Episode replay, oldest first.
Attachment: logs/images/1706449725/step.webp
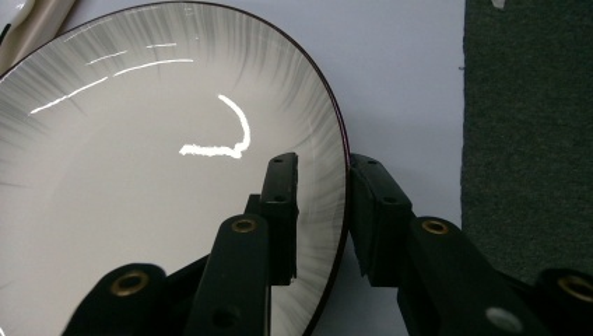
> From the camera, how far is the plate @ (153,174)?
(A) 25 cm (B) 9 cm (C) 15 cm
C
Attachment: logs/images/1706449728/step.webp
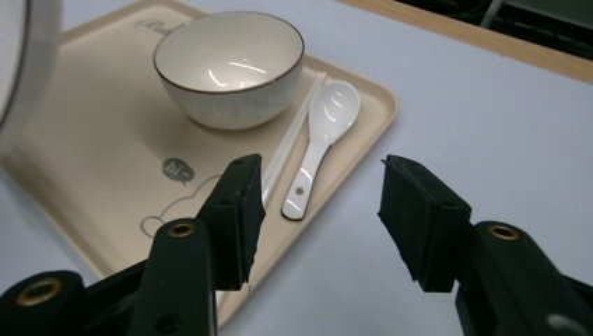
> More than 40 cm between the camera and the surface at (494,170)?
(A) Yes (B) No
B
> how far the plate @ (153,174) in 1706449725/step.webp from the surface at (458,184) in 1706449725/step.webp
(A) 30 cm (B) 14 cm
B
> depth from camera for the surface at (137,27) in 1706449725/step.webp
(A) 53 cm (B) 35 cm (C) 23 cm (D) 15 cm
D
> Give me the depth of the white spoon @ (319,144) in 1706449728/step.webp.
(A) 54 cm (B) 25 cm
B
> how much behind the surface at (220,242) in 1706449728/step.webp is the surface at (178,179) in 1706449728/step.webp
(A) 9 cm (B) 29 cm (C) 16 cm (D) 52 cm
C
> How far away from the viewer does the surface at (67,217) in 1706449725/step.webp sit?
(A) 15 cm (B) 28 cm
A
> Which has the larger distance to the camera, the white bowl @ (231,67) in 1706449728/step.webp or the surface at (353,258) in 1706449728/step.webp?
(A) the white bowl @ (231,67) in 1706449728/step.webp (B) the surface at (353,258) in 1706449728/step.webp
A
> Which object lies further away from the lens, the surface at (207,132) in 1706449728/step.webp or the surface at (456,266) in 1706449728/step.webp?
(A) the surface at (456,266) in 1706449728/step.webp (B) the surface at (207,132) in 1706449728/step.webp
B
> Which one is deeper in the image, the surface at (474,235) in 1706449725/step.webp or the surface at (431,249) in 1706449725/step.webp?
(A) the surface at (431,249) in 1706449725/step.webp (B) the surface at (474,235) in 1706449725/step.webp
B
